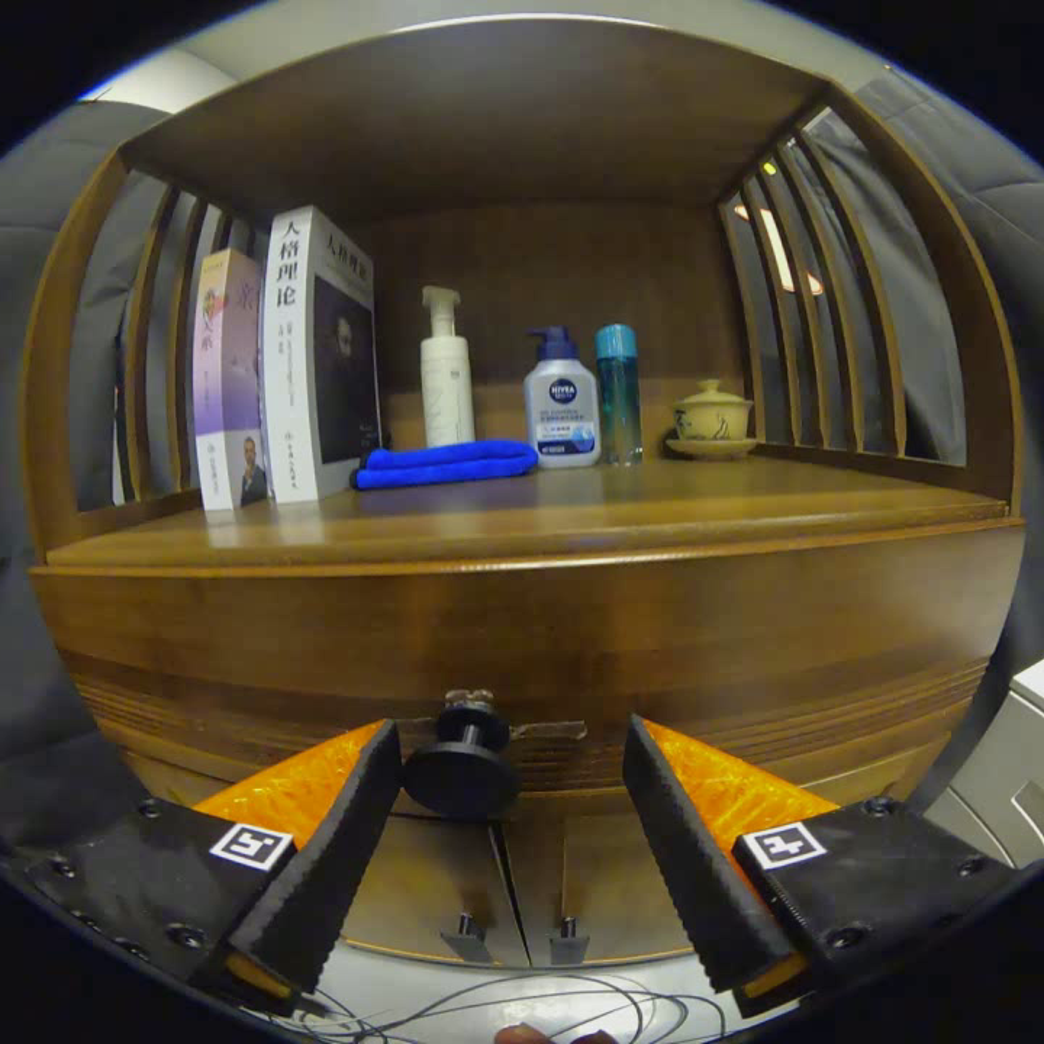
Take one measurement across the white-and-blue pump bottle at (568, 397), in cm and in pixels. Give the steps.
Physical span ≈ 5.9 cm
Edges: (525, 399), (596, 397)
Apparent span = √((596 - 525)² + (399 - 397)²) = 71 px
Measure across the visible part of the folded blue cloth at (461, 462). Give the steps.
Physical span ≈ 13.4 cm
Edges: (357, 472), (536, 455)
Apparent span = √((536 - 357)² + (472 - 455)²) = 180 px
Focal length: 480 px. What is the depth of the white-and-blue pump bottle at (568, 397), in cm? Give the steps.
Depth = focal length · physical span / apparent span = 480 · 5.9 / 71 = 39.9 cm
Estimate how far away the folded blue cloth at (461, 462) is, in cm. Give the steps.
Depth = focal length · physical span / apparent span = 480 · 13.4 / 180 = 35.7 cm
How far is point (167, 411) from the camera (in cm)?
28.7
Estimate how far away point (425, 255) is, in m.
0.44
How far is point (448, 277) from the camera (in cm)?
44.8
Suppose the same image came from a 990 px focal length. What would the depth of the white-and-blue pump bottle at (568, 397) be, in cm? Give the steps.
Depth = focal length · physical span / apparent span = 990 · 5.9 / 71 = 82.3 cm
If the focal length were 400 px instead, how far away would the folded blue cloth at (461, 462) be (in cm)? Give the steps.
Depth = focal length · physical span / apparent span = 400 · 13.4 / 180 = 29.8 cm
